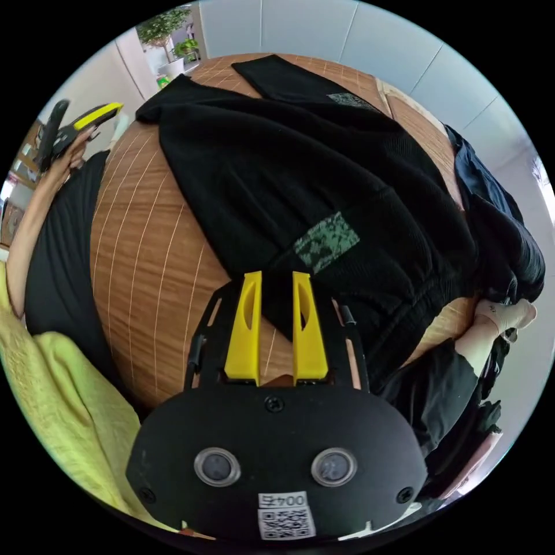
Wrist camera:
front-most of the surface at 249,404, the surface at 285,214: The surface at 249,404.
camera depth of the surface at 252,222: 5.5 inches.
the surface at 140,320 distance from viewpoint: 5.9 inches.
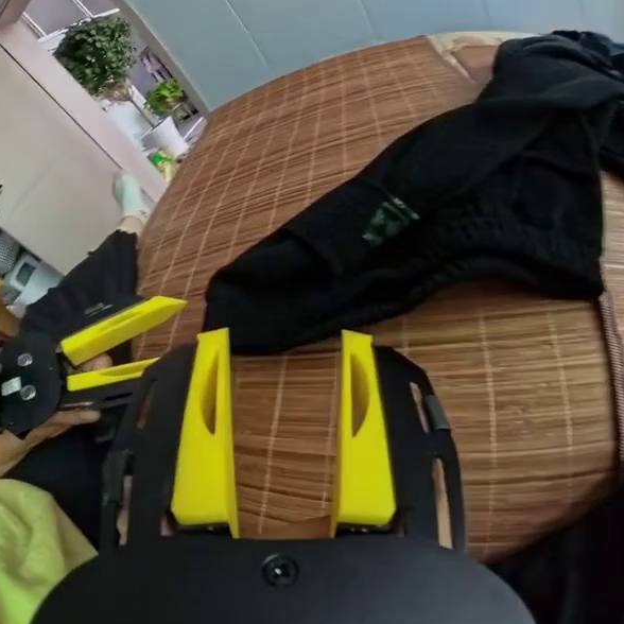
front-most of the surface at 472,178, the surface at 552,406: The surface at 552,406.
camera depth of the surface at 525,352: 9.5 inches.
the surface at 513,148 distance from viewpoint: 10.5 inches.
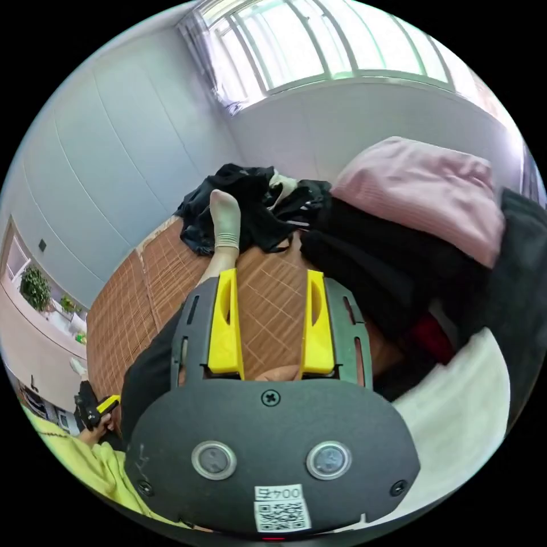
camera depth of the surface at 147,342: 20.3 inches.
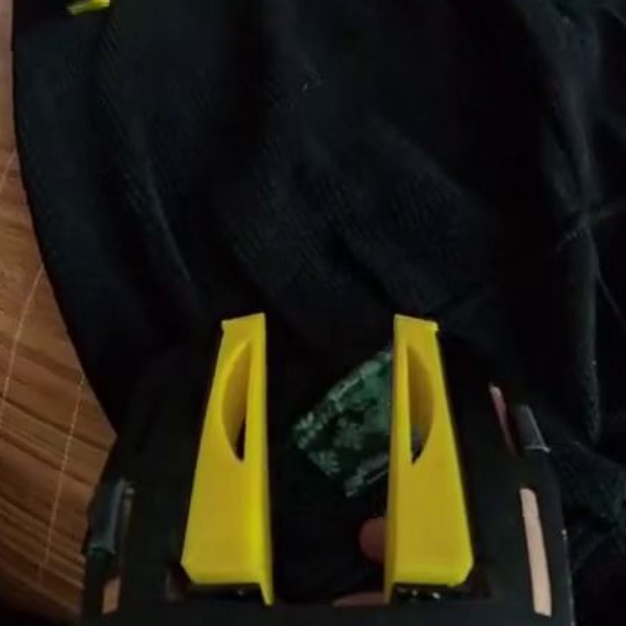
camera depth of the surface at 249,117: 9.6 inches.
